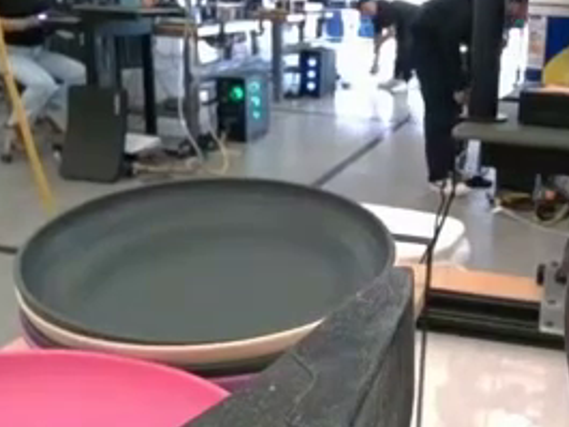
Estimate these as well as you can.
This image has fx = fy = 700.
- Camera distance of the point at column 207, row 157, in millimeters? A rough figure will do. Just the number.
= 4383
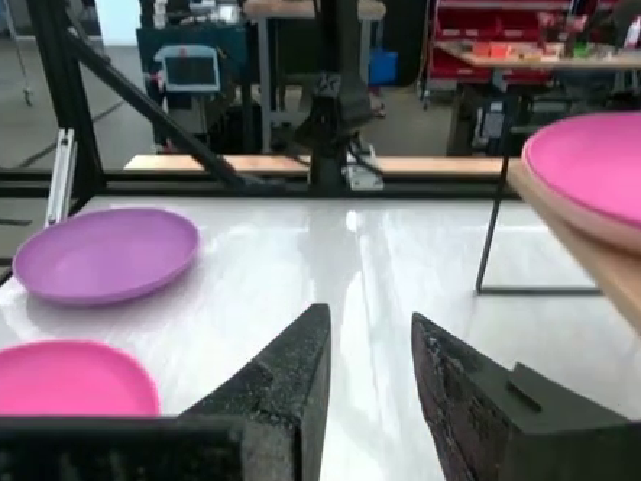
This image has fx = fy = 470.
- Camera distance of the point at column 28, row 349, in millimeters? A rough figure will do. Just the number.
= 372
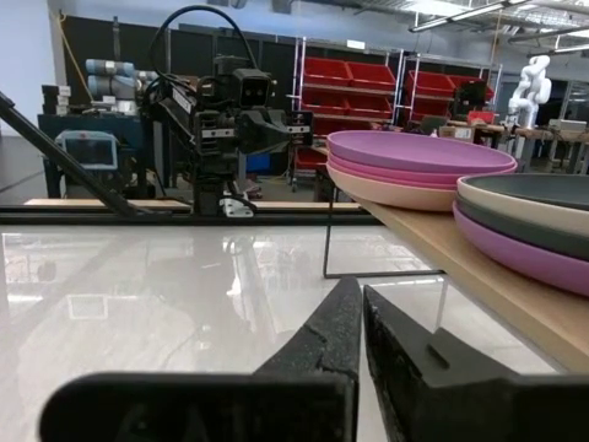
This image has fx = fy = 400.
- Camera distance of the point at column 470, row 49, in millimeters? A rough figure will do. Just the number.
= 4726
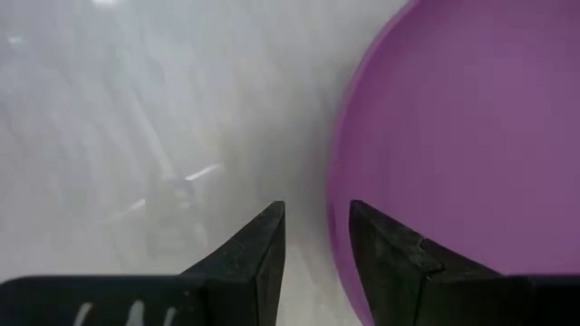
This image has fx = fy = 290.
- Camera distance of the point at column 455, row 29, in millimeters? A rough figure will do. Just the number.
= 145
